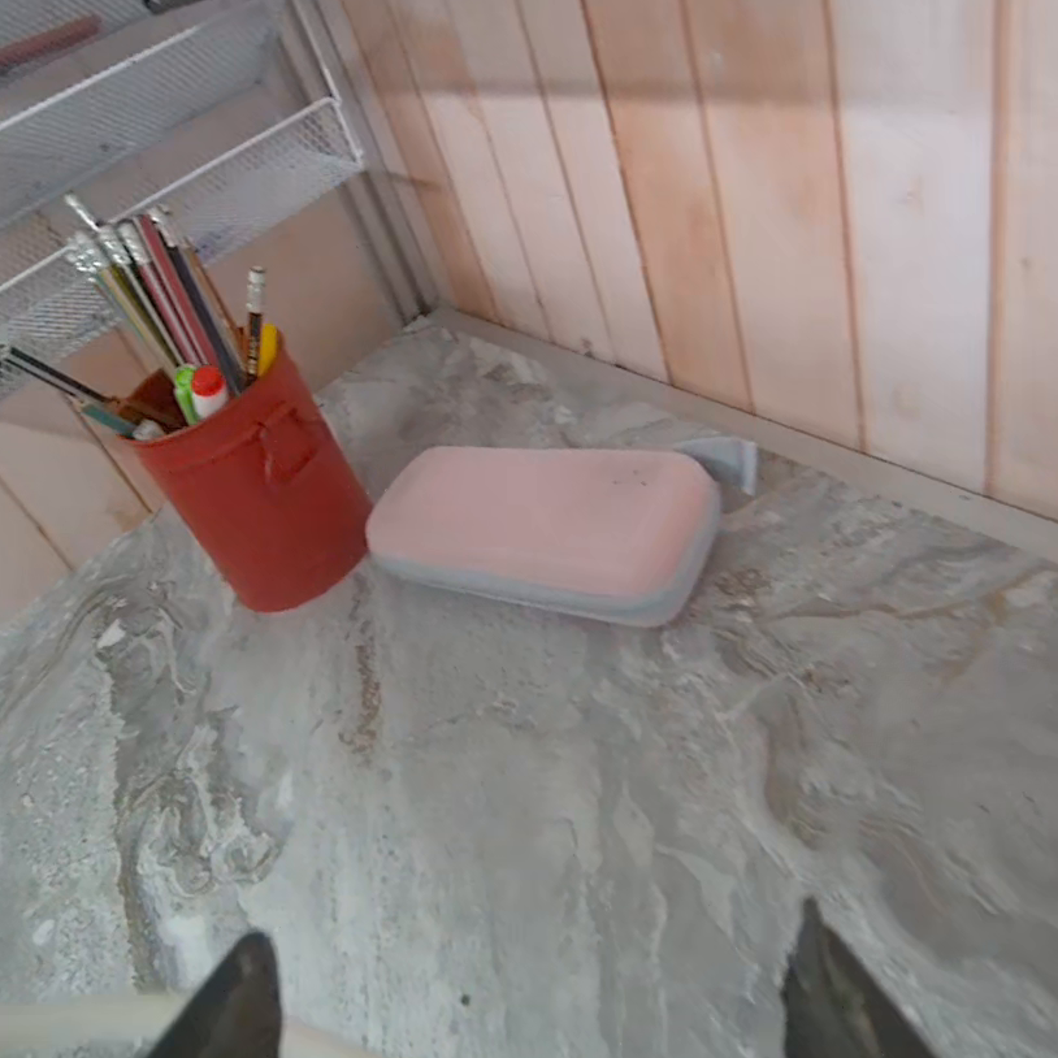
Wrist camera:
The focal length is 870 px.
The real width of the red pencil cup is roughly 9 cm.
The estimated depth of the red pencil cup from the camera is 43 cm.
The true width of the pink case is 7 cm.
